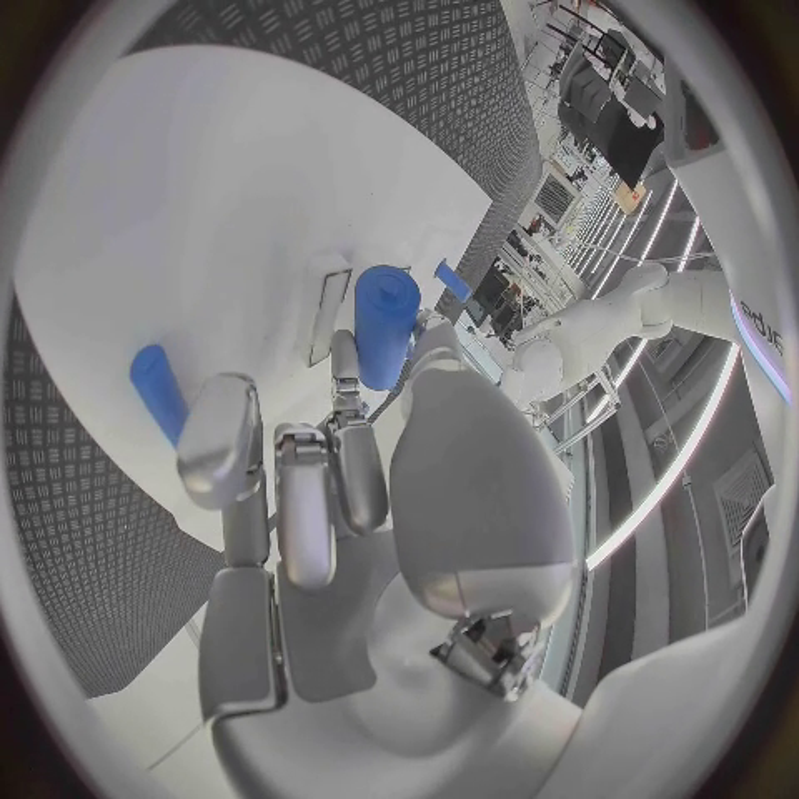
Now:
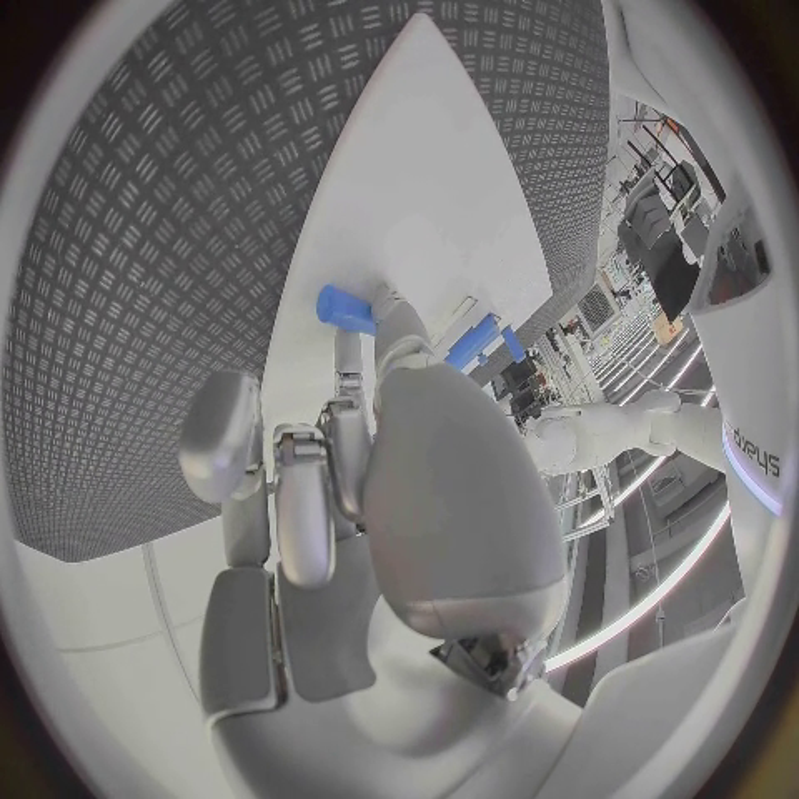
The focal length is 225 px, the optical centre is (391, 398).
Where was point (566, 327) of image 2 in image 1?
[529, 227]
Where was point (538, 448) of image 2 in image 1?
[519, 382]
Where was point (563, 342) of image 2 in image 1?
[529, 243]
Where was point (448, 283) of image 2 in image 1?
[293, 278]
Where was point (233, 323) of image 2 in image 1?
[95, 482]
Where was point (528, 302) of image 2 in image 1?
[459, 224]
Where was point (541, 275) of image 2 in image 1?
[463, 185]
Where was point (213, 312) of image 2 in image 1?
[75, 488]
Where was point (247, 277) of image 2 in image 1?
[72, 452]
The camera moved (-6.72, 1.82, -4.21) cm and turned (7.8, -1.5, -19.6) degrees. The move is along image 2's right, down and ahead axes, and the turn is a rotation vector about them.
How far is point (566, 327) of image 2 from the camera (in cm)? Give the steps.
Same point in image 1: (529, 227)
Lens distortion: too large to triangulate
Estimated depth ~ 230.7 cm
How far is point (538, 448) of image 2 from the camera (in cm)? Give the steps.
Same point in image 1: (519, 382)
Lens distortion: too large to triangulate
Estimated depth ~ 36.5 cm
